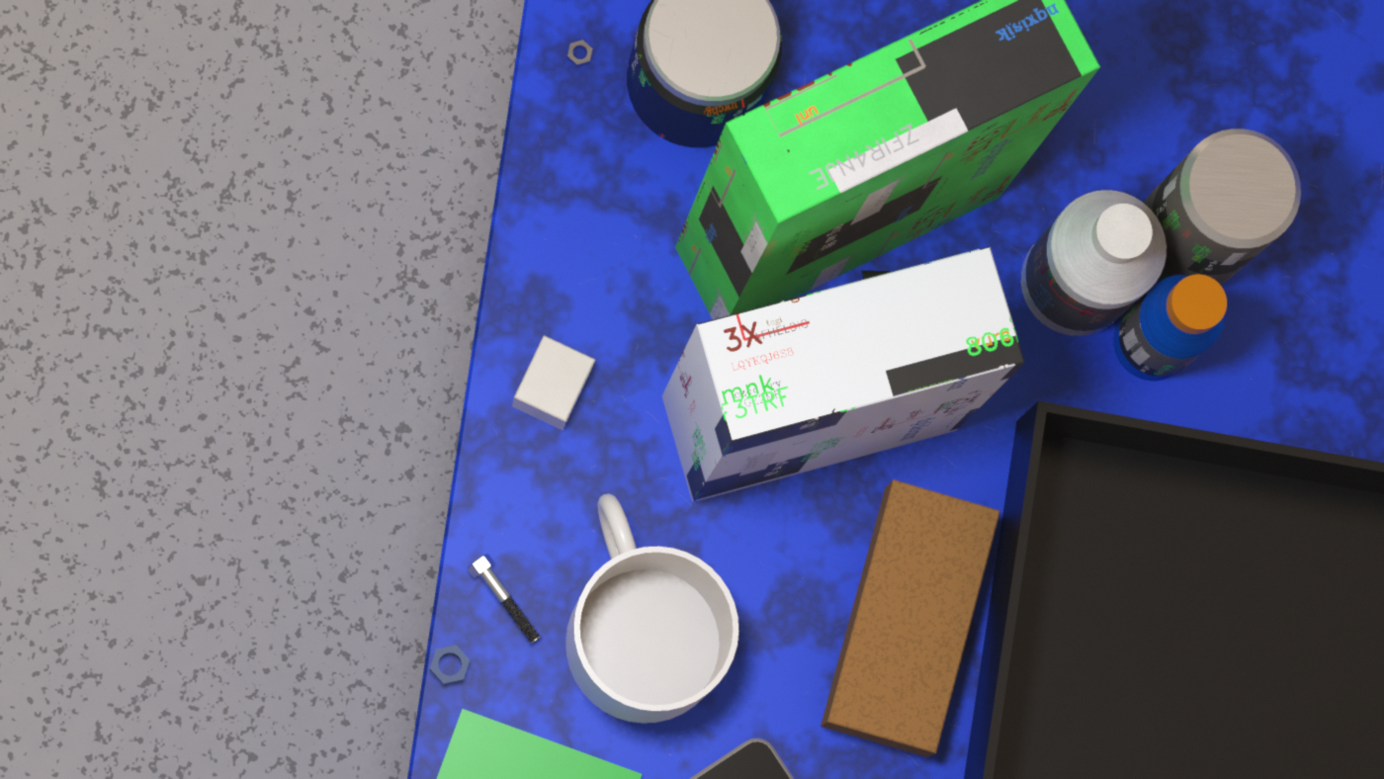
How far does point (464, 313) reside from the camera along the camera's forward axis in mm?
2614

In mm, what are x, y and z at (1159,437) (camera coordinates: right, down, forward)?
(256, 26, 1954)

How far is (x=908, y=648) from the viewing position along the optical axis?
193.9cm

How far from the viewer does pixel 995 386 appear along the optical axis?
6.066 feet

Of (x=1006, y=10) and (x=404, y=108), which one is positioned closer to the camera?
(x=1006, y=10)

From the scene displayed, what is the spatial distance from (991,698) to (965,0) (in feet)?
1.340

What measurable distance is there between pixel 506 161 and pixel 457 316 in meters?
0.622

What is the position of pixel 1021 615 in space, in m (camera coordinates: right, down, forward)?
(0.183, 0.126, 1.978)

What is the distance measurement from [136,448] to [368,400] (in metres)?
0.170

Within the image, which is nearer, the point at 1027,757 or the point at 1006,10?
the point at 1006,10

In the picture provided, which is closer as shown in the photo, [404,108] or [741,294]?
[741,294]

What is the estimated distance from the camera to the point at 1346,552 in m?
2.002

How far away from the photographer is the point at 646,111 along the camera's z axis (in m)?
1.981

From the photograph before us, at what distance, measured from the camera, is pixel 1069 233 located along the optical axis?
191.7cm

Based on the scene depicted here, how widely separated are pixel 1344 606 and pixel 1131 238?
0.264 m

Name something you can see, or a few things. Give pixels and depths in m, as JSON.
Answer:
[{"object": "box", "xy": [880, 151], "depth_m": 1.725}, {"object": "bottle", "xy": [1093, 263], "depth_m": 1.907}]

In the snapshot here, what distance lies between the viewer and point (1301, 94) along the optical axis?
2049 mm

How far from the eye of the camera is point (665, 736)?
195.1cm
